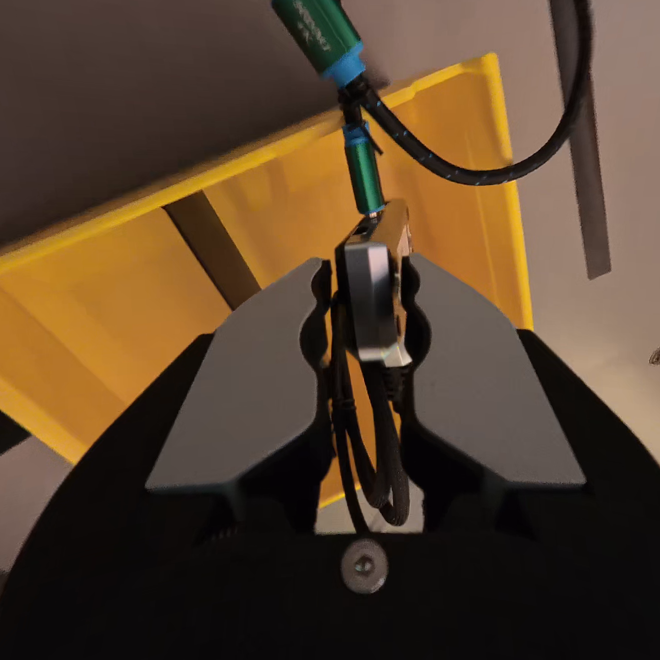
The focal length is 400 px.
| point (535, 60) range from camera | 23 cm. |
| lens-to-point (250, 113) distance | 22 cm. |
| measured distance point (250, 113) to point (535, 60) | 19 cm. |
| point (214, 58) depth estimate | 21 cm. |
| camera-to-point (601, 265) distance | 34 cm. |
